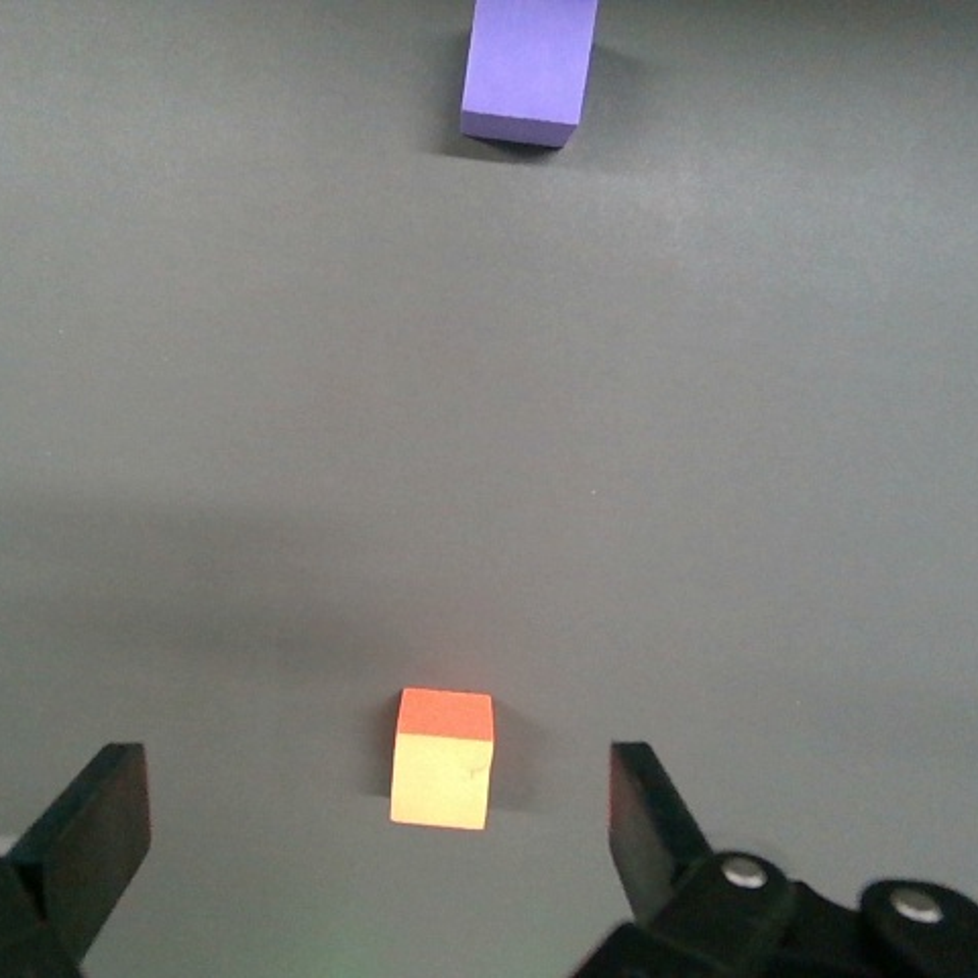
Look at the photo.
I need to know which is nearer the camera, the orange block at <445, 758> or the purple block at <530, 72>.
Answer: The purple block
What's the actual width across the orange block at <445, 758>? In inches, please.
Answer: Around 2.3 in
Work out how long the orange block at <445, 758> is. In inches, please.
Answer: Around 3.3 in
